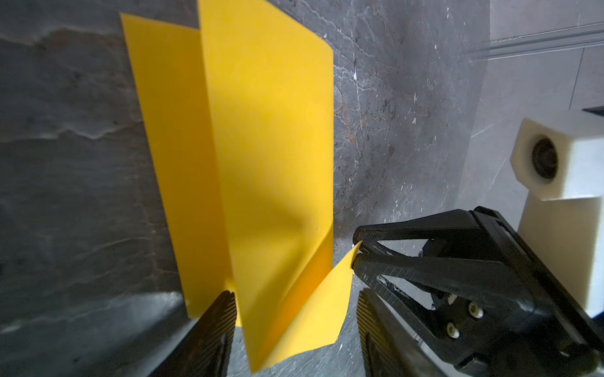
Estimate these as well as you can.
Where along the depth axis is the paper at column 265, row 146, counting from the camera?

About 9.7 cm

